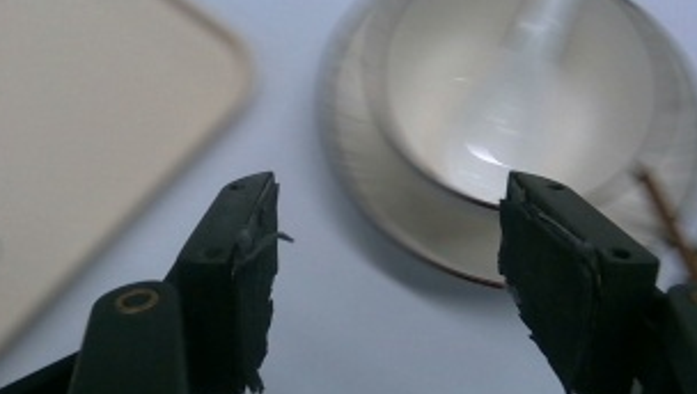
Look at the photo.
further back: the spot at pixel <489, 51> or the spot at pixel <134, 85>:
the spot at pixel <134, 85>
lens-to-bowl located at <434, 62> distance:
22.5 centimeters
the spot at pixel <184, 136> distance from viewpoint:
26.1 centimeters
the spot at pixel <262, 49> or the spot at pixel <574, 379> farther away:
the spot at pixel <262, 49>
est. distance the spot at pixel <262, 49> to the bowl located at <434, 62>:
10.7 centimeters
